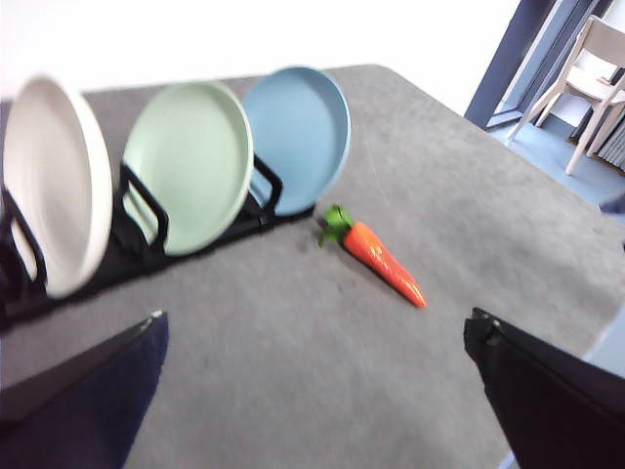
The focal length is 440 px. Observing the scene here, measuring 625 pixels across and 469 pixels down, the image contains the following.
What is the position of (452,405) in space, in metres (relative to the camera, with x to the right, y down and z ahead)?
(0.145, 0.186, 0.486)

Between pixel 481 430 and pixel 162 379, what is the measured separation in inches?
13.14

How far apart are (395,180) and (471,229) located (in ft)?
0.504

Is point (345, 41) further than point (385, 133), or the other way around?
point (345, 41)

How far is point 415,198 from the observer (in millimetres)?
761

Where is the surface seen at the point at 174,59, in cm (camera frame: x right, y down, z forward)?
(-26.5, -32.1, 81.1)

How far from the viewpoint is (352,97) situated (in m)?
0.984

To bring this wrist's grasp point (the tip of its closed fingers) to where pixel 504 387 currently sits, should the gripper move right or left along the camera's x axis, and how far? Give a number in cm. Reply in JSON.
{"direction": "right", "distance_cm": 4.7}

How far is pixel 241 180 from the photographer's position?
48.4 centimetres

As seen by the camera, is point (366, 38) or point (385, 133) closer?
point (385, 133)

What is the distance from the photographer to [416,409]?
47.0 centimetres

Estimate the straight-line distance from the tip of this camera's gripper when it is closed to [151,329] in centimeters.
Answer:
4.7

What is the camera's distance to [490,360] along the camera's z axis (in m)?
0.119

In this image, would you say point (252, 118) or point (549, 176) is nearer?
point (252, 118)

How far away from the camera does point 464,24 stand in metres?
1.318

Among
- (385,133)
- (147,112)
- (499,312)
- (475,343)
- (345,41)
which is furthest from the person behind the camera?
(345,41)

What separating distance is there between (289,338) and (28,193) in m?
0.308

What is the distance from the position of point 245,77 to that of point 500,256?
0.611m

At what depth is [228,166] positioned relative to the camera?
50.5cm

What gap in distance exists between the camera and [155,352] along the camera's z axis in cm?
11.9

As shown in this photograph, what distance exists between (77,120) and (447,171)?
65.6 cm

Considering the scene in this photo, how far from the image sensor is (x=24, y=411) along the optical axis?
7.8 centimetres

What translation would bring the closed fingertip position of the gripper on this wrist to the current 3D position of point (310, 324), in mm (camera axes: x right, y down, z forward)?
(-11, 77, 379)

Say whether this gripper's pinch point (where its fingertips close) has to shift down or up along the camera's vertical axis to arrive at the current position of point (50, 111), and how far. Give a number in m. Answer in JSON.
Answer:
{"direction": "up", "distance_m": 0.142}

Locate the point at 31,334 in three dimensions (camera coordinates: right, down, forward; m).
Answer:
(-0.277, 0.096, 0.428)

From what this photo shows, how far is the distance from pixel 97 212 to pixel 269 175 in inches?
9.15

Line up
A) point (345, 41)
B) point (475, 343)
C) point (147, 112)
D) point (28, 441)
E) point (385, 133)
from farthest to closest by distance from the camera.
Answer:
point (345, 41) > point (385, 133) > point (147, 112) > point (475, 343) > point (28, 441)
